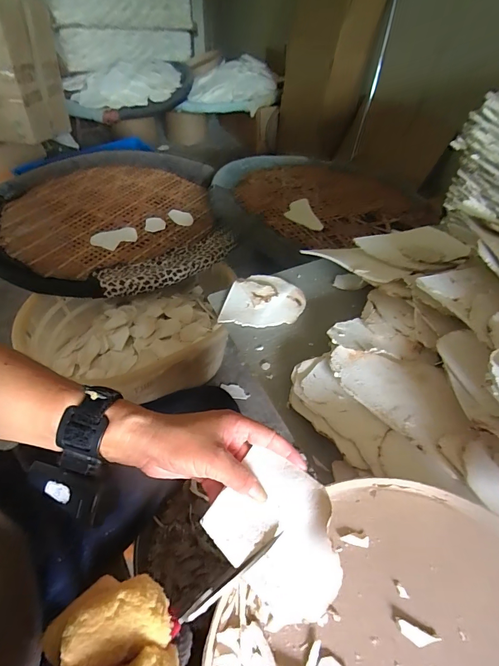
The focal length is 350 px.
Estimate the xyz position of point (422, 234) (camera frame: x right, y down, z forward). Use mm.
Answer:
(322, -182, 654)

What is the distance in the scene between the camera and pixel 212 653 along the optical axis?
0.299 m

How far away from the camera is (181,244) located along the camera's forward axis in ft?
3.741

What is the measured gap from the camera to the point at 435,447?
1.252ft

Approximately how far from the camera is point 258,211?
4.043 feet

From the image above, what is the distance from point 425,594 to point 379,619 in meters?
0.045

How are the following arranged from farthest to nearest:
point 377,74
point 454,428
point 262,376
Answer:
point 377,74 → point 262,376 → point 454,428

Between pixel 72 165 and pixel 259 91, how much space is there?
4.649 ft

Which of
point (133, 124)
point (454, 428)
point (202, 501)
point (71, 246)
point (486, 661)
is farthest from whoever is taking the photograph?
point (133, 124)

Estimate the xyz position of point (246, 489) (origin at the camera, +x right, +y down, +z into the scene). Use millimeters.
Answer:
(-3, 129, 292)

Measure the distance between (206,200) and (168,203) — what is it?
0.164m

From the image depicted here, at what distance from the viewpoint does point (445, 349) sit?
41.6cm

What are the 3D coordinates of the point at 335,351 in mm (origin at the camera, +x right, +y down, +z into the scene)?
(115, 24, 468)

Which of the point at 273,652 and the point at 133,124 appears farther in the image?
the point at 133,124

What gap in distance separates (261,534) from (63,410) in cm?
18.8

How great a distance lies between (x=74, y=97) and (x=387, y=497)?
275.9 centimetres

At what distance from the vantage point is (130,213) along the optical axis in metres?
1.269

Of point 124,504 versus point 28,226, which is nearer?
point 124,504

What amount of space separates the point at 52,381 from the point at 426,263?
1.750 feet

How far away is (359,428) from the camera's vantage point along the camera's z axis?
0.404m

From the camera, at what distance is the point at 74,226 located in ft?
3.876

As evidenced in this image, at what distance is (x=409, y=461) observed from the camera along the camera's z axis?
1.243 feet

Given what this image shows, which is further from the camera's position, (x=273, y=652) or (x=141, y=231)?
(x=141, y=231)
